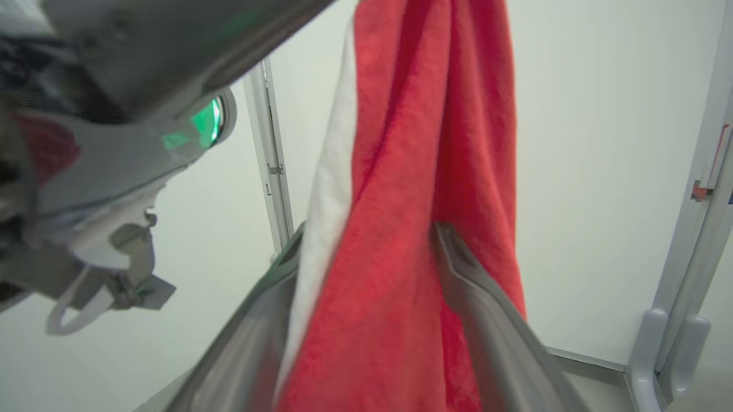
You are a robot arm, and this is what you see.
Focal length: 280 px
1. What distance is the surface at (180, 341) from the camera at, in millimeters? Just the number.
645
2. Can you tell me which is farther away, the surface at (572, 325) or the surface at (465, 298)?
surface at (572, 325)
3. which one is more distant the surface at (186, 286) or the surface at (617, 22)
surface at (186, 286)
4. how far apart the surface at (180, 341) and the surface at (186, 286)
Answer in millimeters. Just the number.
133
